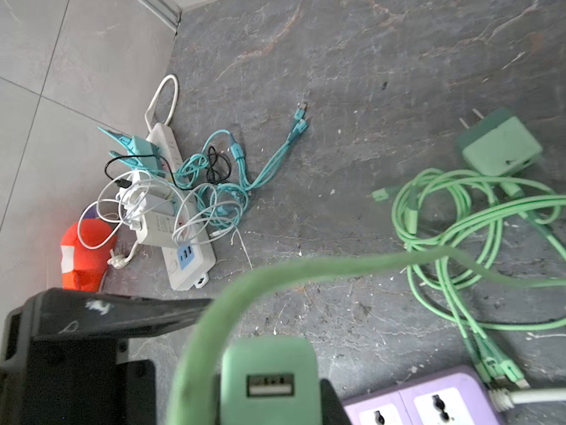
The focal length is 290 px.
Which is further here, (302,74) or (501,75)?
(302,74)

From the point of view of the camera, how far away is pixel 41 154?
22.55 inches

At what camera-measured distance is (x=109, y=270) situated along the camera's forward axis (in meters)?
0.625

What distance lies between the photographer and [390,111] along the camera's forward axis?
1.061 feet

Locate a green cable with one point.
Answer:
(326, 267)

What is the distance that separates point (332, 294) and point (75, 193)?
1.994ft

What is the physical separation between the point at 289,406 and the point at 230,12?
616 mm

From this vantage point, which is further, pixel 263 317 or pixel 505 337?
pixel 263 317

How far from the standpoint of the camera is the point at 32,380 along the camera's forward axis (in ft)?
0.379

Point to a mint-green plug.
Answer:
(267,397)

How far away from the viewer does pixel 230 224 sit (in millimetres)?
429

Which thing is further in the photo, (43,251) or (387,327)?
(43,251)

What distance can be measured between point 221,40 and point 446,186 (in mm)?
467

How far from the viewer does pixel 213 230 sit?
45.3 cm

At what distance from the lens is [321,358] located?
31.1 cm

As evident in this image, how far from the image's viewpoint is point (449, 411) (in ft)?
0.712

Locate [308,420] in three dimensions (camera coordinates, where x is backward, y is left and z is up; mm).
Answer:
(-68, -6, -46)

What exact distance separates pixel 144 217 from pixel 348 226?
0.919ft

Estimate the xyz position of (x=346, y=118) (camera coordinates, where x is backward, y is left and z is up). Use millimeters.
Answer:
(-354, -74, 103)
